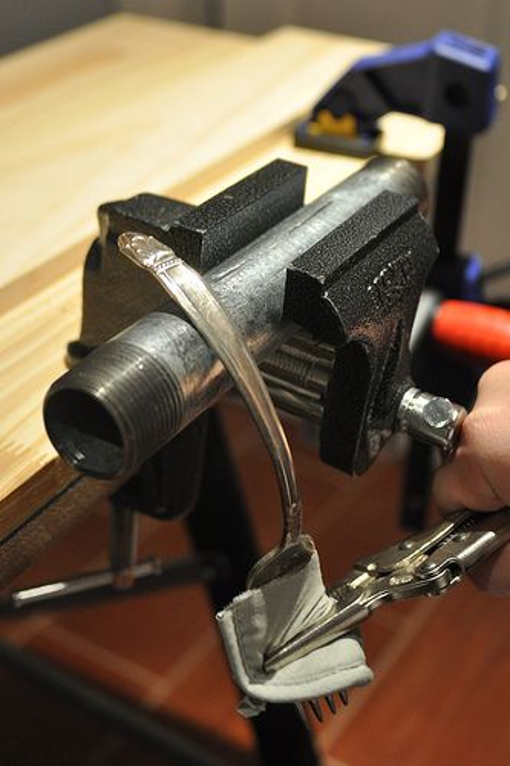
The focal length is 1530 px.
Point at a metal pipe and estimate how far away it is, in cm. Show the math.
Position in the image: (179, 357)
Opposite edges: (63, 455), (403, 161)
Size in the image = √((403 − 63)² + (455 − 161)²) = 449 px
Physical size ≈ 13.7 cm
Depth = focal length × physical size ÷ size in the image = 1530 × 13.7 ÷ 449 = 46.7 cm
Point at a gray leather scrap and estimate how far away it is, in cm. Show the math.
Position in the image: (277, 628)
Opposite edges: (239, 595), (337, 690)
Size in the image = √((337 − 239)² + (690 − 595)²) = 136 px
Physical size ≈ 4.3 cm
Depth = focal length × physical size ÷ size in the image = 1530 × 4.3 ÷ 136 = 48.4 cm
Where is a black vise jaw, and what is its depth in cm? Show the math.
Position in the image: (363, 320)
Opposite edges: (348, 471), (382, 192)
Size in the image = √((382 − 348)² + (471 − 192)²) = 281 px
Physical size ≈ 9.3 cm
Depth = focal length × physical size ÷ size in the image = 1530 × 9.3 ÷ 281 = 50.6 cm
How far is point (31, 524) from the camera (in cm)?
51.6
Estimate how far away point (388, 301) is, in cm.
50.8
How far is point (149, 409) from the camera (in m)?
0.449
